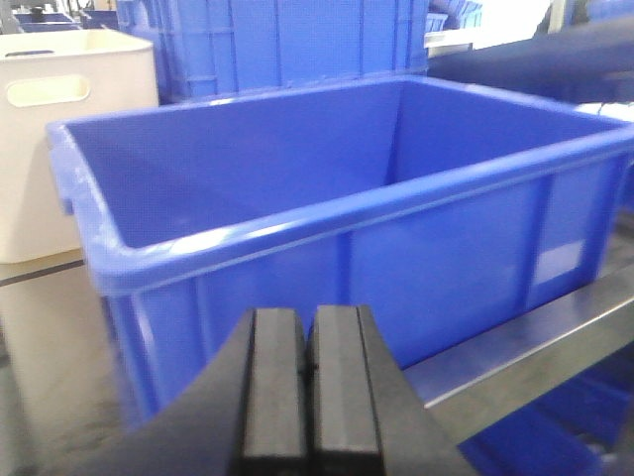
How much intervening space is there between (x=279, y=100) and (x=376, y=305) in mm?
346

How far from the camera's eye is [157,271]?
24.3 centimetres

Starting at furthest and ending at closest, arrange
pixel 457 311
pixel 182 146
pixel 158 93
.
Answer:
1. pixel 158 93
2. pixel 182 146
3. pixel 457 311

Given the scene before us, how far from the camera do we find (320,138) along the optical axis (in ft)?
2.149

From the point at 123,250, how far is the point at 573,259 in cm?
39.5

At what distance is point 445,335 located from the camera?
399mm

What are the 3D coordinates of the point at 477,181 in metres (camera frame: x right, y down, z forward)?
(0.119, -0.025, 0.338)

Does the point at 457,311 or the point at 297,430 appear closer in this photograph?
the point at 297,430

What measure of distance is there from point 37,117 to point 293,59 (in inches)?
12.77

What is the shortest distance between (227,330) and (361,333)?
0.647 feet

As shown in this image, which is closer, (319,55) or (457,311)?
(457,311)

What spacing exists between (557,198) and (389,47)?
42.3cm

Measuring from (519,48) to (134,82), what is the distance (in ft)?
1.868

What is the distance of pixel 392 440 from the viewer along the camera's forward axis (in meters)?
0.074

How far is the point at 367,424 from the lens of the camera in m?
0.079

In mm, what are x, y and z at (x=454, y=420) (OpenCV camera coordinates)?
(109, 149, 362)

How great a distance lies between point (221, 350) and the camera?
3.91 inches

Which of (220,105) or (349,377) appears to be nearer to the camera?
(349,377)

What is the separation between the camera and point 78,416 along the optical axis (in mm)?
371

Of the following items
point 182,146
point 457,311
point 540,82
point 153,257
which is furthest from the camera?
point 540,82

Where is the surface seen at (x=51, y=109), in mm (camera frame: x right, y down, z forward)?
(-270, -115, 523)

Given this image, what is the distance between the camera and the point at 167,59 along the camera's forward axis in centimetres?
61.6

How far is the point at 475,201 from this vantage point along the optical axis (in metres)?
0.356
